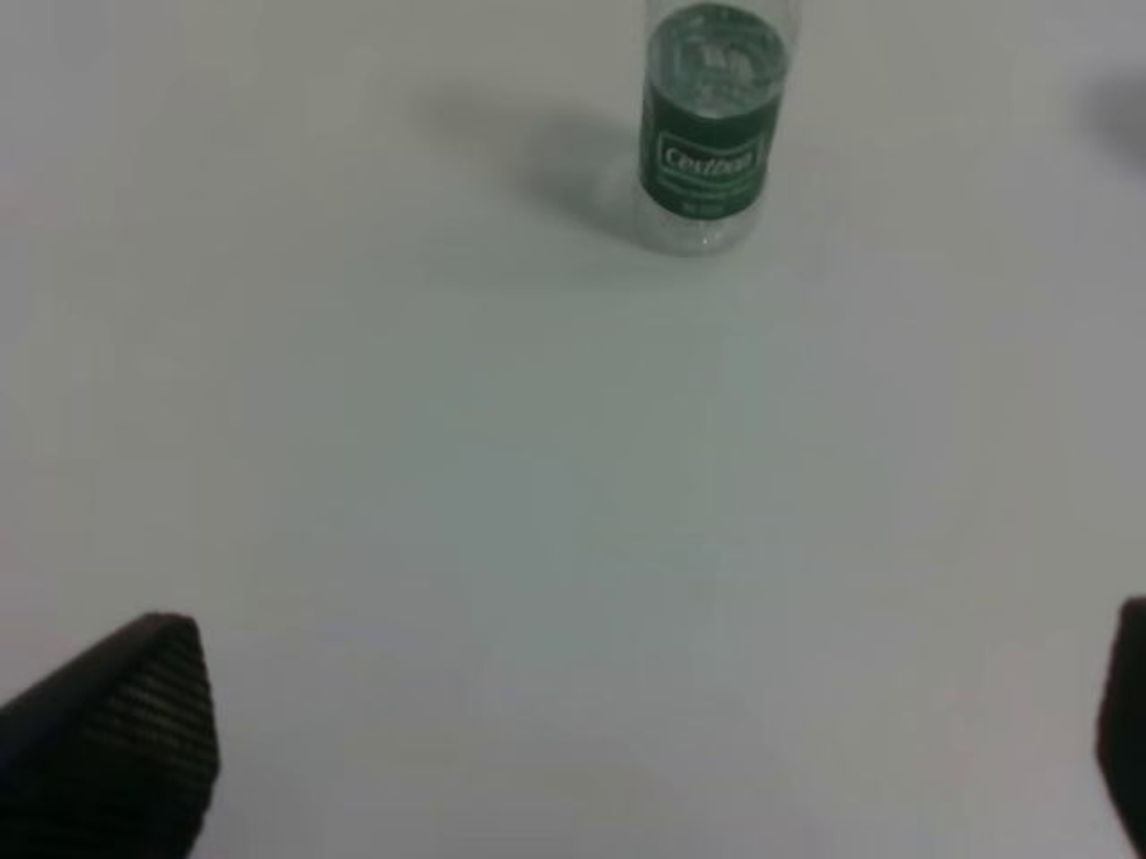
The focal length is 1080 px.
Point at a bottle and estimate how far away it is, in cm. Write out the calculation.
Location: (718, 58)
Opposite edges: (644, 122), (774, 130)
Span in pixels = √((774 − 644)² + (130 − 122)²) = 130 px
Real span ≈ 4.9 cm
Distance = focal length × real span ÷ span in pixels = 1080 × 4.9 ÷ 130 = 40.7 cm
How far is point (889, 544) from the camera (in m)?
0.392
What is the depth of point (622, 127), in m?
0.495
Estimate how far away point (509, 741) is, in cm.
35.0
